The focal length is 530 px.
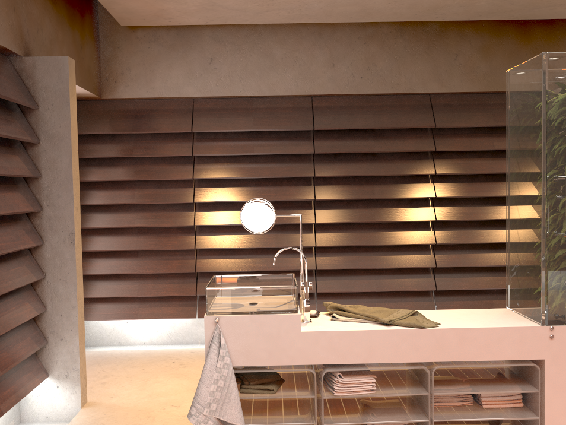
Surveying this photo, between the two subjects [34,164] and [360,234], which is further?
[360,234]

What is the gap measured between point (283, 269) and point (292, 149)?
98 centimetres

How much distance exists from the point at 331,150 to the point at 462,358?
226 centimetres

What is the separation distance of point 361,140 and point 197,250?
1.62 m

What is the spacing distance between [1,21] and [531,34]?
387 cm

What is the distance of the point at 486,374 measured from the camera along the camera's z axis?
8.48 feet

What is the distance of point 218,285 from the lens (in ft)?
8.70

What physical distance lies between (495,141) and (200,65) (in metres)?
2.48

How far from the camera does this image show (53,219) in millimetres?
2954

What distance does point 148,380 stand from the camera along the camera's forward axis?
344 cm

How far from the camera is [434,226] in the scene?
172 inches

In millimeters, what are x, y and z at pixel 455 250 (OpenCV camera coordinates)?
(1427, 317, 4375)

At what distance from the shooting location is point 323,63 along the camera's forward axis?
14.1 feet

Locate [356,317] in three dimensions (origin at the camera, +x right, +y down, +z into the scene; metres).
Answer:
(0.35, 0.49, 2.49)

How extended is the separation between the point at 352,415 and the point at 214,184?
2.39 metres

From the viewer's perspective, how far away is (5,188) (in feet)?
8.73

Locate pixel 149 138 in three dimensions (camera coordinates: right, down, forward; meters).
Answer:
(-1.09, -0.60, 4.29)

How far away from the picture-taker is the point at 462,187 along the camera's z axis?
170 inches

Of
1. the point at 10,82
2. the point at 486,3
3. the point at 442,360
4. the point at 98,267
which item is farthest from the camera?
the point at 98,267

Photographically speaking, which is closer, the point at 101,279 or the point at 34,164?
the point at 34,164

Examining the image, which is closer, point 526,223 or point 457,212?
point 526,223

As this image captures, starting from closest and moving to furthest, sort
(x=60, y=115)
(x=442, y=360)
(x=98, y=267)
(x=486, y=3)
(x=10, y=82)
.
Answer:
(x=442, y=360), (x=10, y=82), (x=60, y=115), (x=486, y=3), (x=98, y=267)

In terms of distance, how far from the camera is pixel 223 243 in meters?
4.28
